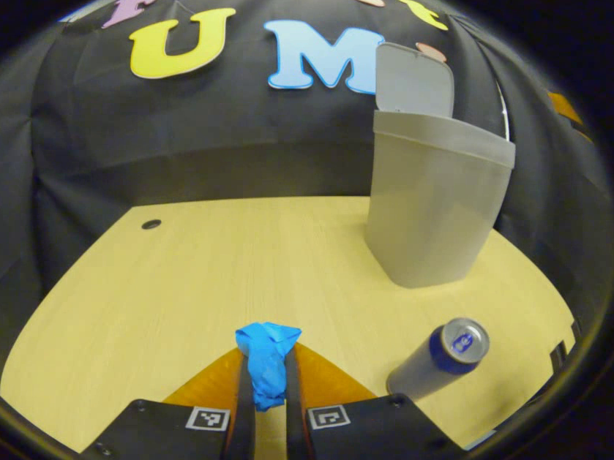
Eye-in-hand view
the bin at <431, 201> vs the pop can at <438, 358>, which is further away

bin

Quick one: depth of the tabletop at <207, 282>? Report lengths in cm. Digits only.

33.8

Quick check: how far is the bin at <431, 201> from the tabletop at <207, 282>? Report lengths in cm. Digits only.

35.4

